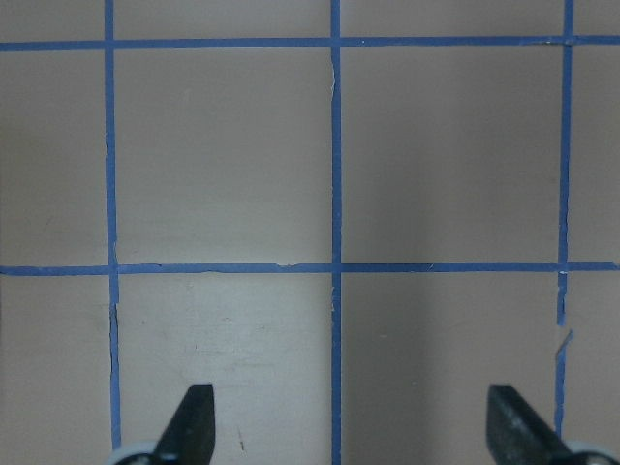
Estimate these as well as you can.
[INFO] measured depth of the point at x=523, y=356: 47.6 centimeters.
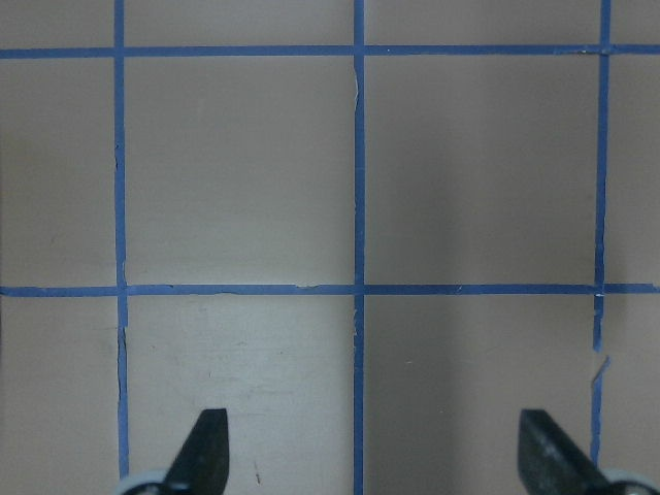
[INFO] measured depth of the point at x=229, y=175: 46.9 centimeters.
